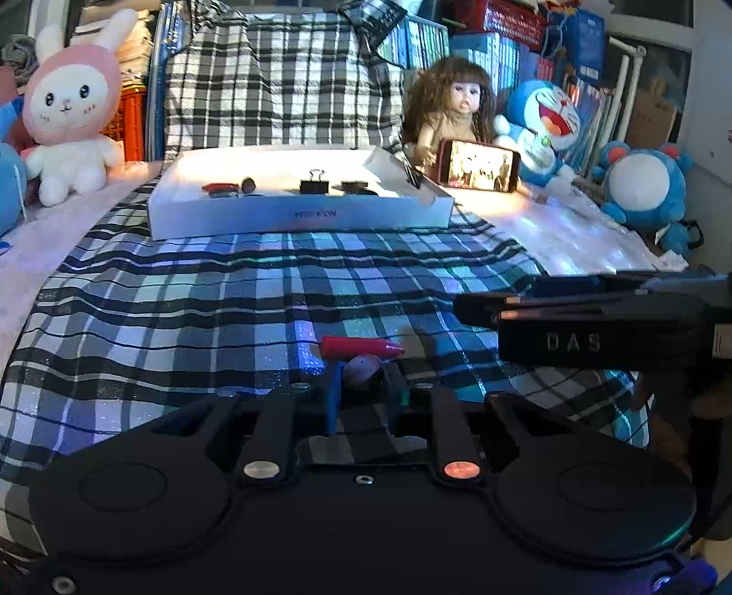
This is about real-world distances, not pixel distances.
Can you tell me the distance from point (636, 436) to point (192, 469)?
0.224 meters

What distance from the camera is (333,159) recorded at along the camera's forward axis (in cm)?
48.8

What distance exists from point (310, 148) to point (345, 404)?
0.416m

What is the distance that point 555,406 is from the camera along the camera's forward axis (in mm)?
166

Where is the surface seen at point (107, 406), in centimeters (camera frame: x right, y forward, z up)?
(-12.7, 12.7, -5.9)

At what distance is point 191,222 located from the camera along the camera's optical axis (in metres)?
0.262

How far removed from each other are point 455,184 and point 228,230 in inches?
14.37

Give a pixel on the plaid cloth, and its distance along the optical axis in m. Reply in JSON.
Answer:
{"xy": [256, 293], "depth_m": 0.219}

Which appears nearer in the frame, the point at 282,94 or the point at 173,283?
the point at 173,283

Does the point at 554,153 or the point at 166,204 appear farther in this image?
the point at 554,153

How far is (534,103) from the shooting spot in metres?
0.530

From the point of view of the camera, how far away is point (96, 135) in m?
0.349

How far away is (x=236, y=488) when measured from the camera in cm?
5.3

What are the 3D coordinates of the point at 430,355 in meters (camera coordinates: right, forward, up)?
(0.039, 0.194, -0.039)

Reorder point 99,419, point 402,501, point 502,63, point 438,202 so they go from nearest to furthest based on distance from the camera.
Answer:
point 402,501
point 99,419
point 438,202
point 502,63

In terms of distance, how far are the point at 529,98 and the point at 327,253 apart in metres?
0.553

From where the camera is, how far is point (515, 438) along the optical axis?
67mm

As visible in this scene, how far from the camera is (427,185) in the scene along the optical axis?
0.388 meters
